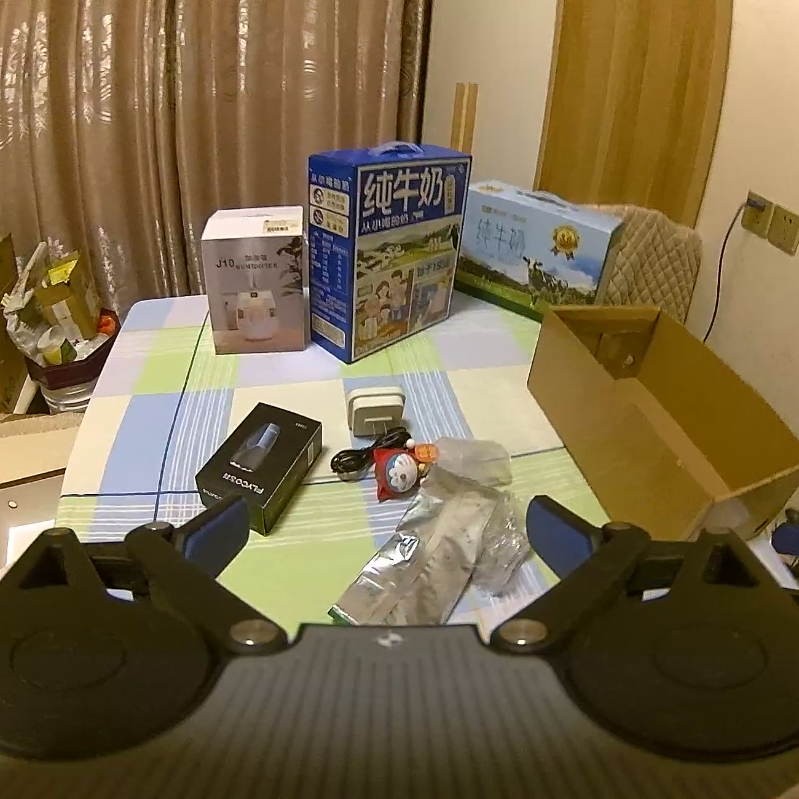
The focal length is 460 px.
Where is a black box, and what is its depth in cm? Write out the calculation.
Location: (260, 468)
Opposite edges: (224, 440), (297, 487)
Size in pixels = √((297 - 224)² + (487 - 440)²) = 87 px
True size ≈ 8.9 cm
Distance from the camera = focal length · true size / size in pixels = 460 · 8.9 / 87 = 47.1 cm
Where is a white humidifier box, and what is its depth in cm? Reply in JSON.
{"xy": [254, 289], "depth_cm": 58.9}
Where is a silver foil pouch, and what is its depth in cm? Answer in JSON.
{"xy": [420, 566], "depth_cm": 35.3}
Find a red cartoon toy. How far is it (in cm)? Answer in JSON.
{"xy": [399, 478], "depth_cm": 45.1}
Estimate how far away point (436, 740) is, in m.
0.041
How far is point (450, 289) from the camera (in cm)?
73.4
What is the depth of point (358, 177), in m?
0.489
